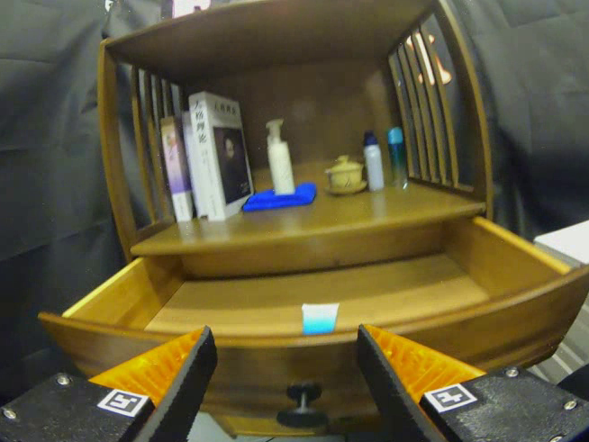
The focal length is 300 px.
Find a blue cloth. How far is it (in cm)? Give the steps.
Position in the image: (262, 202)
Edge pixels: (242, 206), (316, 191)
Apparent span = sqrt((316 - 242)**2 + (206 - 191)**2) = 76 px
Real span ~ 14.9 cm
Depth = focal length * real span / apparent span = 300 * 14.9 / 76 = 58.8 cm
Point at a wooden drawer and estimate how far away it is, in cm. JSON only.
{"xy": [463, 285], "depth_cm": 35.0}
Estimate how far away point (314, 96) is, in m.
0.66
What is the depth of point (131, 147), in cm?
93.8
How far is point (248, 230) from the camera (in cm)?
43.2
